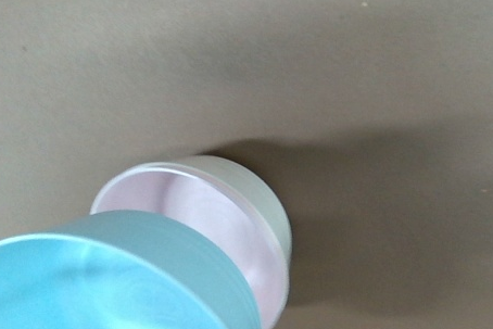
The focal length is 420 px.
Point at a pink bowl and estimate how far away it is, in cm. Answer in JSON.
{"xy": [211, 218], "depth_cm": 26.1}
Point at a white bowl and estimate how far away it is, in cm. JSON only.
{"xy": [265, 207], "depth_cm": 22.4}
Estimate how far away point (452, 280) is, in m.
0.242
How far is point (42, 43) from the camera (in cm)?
25.7
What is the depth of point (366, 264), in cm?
25.5
